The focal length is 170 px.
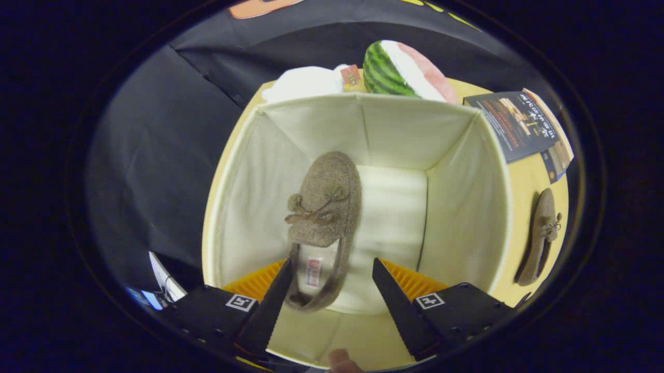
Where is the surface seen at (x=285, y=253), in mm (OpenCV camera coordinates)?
(-64, 92, 188)

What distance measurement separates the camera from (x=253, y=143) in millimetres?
133

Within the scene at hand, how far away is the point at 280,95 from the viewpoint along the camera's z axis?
8.46 inches

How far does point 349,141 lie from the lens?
0.590 feet

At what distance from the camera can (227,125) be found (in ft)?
1.915

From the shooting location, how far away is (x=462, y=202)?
0.124 m

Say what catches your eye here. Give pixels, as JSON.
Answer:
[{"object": "watermelon cushion", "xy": [402, 70]}, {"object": "booklet", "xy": [521, 124]}, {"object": "open box", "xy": [493, 207]}, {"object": "table", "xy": [524, 178]}]

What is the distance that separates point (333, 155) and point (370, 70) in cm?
18.4

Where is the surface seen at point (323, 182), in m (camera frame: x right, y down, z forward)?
(-0.016, -0.010, 0.199)

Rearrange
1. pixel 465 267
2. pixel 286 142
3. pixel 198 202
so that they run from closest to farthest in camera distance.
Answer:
pixel 465 267 → pixel 286 142 → pixel 198 202

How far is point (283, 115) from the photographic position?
13.7 centimetres

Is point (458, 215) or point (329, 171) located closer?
point (458, 215)

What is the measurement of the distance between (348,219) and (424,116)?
0.442 ft

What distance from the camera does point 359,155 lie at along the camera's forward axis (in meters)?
0.218

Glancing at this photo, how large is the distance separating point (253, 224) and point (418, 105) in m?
0.183

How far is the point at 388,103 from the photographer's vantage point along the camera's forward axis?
102mm

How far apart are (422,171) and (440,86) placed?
0.516 feet

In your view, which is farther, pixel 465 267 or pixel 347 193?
pixel 347 193
